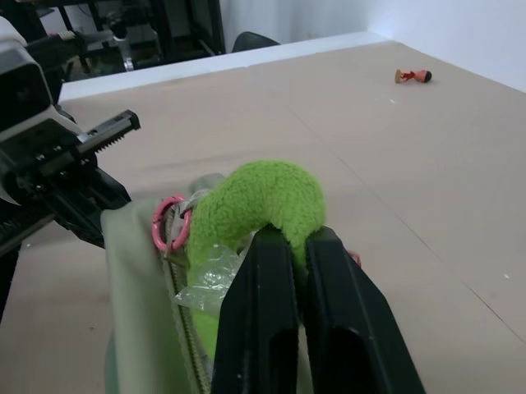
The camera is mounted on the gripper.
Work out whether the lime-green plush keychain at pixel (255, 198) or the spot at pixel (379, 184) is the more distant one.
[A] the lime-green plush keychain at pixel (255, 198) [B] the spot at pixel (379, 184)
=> [B]
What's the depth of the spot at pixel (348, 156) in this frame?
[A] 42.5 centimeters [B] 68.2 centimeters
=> [A]
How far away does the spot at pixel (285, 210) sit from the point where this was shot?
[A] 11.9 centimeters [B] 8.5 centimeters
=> [B]
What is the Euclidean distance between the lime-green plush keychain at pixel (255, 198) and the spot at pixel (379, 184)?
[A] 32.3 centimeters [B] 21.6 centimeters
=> [A]
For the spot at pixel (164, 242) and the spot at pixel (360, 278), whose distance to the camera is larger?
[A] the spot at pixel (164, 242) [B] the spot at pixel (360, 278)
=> [A]
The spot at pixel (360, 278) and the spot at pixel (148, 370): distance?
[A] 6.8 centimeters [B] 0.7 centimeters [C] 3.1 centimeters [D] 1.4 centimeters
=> [A]
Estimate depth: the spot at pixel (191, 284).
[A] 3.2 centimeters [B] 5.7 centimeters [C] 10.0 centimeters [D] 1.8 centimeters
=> [C]
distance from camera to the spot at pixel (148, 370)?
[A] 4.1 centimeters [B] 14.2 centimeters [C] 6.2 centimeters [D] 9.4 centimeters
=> [D]
